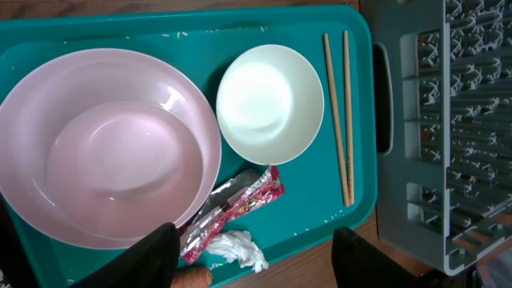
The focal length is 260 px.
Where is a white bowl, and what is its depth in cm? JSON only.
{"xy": [270, 92], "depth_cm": 30.5}
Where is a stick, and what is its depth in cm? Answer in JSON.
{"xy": [326, 36], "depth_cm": 31.9}
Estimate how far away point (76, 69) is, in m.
0.220
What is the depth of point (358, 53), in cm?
34.3
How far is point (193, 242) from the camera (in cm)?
26.6
